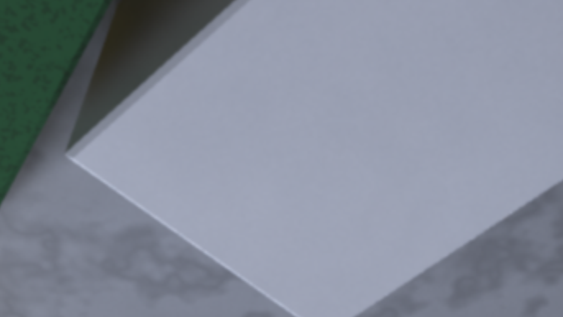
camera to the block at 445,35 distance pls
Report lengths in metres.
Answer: 0.107
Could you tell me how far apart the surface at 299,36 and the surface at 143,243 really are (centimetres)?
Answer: 10.0
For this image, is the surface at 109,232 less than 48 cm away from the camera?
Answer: yes
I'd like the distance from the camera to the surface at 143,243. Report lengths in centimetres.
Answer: 19.5
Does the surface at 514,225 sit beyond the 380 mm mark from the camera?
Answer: no
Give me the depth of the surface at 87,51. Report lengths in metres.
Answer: 0.164
